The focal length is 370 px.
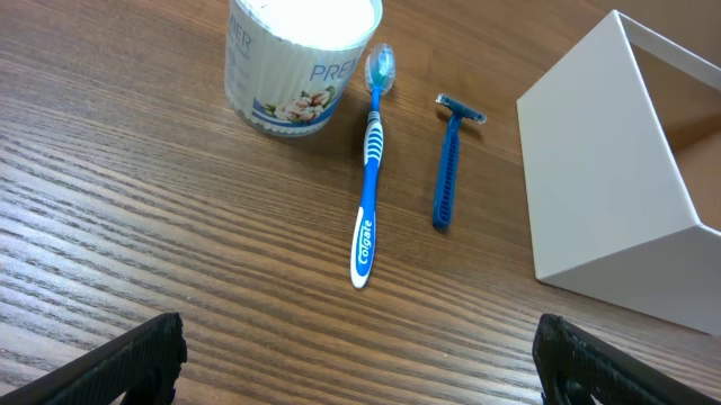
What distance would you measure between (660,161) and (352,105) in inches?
7.56

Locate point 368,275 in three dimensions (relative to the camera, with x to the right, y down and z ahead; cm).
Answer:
(0.4, 4.2, 21.4)

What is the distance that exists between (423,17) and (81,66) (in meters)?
0.288

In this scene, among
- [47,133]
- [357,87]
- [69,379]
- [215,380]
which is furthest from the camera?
[357,87]

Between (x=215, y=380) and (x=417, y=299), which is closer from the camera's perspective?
(x=215, y=380)

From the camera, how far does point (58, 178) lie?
17.7 centimetres

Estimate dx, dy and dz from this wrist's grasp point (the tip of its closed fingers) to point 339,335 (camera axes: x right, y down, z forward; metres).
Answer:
(-0.011, 0.036, 0.098)

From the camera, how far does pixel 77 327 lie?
0.506ft

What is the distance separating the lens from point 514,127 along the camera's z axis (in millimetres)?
332

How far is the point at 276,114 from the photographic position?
0.709ft

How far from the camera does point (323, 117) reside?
23.6 centimetres

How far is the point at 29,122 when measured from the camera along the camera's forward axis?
184 mm

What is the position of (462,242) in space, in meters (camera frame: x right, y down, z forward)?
(0.069, 0.027, 0.251)

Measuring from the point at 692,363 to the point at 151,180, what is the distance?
0.401 meters

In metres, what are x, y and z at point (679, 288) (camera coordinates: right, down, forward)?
(0.207, 0.055, 0.235)

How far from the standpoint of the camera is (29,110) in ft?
0.610

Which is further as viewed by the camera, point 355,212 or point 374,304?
point 355,212

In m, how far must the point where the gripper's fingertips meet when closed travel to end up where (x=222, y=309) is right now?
0.108

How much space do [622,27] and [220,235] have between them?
0.991 feet

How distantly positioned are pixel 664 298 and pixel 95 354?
1.057ft

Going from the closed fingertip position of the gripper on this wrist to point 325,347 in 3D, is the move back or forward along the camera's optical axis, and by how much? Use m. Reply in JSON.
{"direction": "forward", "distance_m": 0.092}

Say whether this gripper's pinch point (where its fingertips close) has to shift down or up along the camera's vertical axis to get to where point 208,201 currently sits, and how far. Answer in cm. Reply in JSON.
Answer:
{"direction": "up", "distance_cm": 3.5}

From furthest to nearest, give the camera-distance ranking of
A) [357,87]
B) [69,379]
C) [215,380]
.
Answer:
[357,87] > [215,380] > [69,379]

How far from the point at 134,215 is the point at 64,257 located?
33mm

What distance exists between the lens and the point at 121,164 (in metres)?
0.191

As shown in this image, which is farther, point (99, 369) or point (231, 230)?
point (231, 230)

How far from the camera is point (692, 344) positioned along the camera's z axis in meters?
0.290
